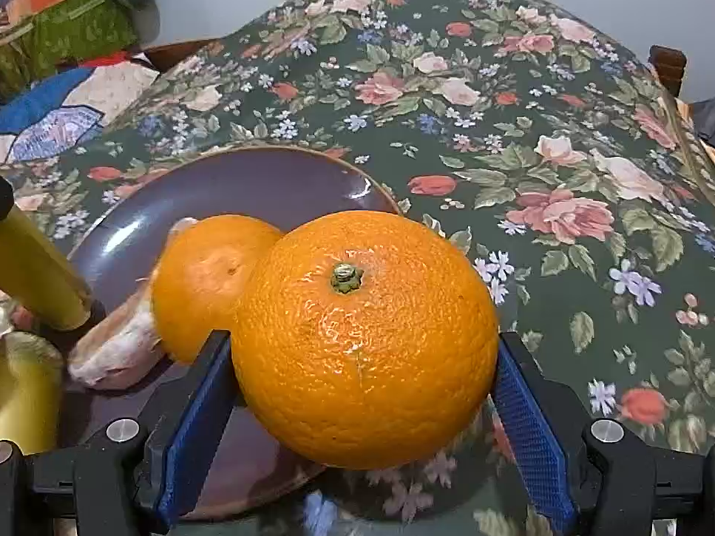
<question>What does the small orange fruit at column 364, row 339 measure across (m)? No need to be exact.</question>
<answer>0.06 m</answer>
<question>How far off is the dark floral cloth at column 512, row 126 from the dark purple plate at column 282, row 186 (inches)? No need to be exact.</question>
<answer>7 in</answer>
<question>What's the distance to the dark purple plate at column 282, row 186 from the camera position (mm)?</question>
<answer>238 mm</answer>
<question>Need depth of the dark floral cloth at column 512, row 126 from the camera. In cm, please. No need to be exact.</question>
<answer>32 cm</answer>
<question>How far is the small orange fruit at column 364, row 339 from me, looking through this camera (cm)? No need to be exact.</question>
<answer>9 cm</answer>
